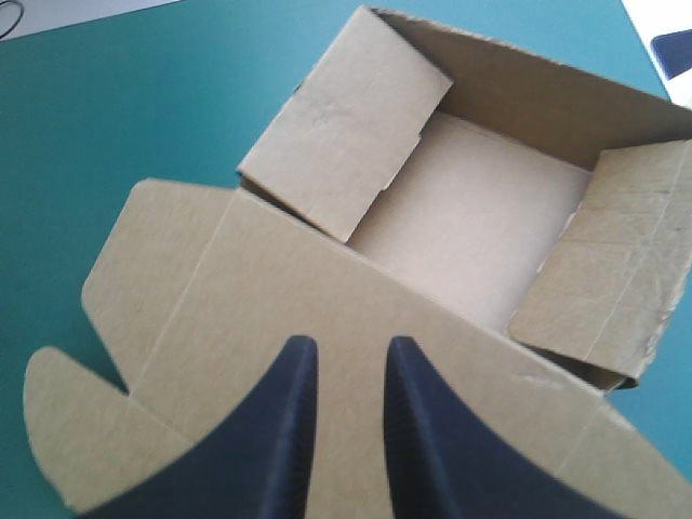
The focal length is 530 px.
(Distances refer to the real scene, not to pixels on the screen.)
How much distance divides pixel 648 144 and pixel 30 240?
543 millimetres

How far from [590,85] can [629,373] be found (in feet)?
0.64

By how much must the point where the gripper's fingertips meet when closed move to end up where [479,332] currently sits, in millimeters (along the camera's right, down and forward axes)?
(65, 16, 141)

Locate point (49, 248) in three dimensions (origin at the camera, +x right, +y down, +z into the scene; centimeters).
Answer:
(-28.3, 1.3, 51.6)

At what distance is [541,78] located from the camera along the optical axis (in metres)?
0.39

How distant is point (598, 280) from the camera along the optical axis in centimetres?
34.3

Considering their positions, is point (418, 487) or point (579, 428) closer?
point (418, 487)

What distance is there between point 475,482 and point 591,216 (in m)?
0.36

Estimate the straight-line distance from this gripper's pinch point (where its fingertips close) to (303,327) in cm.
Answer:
17.2

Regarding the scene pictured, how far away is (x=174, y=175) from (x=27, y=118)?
199mm

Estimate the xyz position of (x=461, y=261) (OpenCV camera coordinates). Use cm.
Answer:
(9.6, 2.2, 43.9)

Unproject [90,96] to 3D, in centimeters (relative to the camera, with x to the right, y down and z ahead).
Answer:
(-27.6, -14.9, 58.3)

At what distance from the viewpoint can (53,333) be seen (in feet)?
1.57

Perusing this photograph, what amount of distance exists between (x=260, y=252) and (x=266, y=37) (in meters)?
0.35

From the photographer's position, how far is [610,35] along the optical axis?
0.50 meters

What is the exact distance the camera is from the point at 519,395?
25.3 cm

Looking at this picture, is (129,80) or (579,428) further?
(129,80)

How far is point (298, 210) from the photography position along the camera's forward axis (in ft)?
1.19

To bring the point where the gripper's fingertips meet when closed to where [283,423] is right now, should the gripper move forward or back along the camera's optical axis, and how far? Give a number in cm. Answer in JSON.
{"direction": "back", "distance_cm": 4.0}

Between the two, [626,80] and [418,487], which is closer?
[418,487]

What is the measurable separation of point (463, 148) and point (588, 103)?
118mm

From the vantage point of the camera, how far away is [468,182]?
46.6cm

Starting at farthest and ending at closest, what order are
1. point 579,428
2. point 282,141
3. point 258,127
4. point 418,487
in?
1. point 258,127
2. point 282,141
3. point 579,428
4. point 418,487

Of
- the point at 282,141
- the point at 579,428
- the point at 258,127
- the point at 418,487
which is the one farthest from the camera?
the point at 258,127

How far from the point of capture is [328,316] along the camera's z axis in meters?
0.29

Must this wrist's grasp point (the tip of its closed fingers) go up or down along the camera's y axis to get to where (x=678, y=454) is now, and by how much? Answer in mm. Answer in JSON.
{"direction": "down", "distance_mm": 117}

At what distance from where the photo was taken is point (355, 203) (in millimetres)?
385
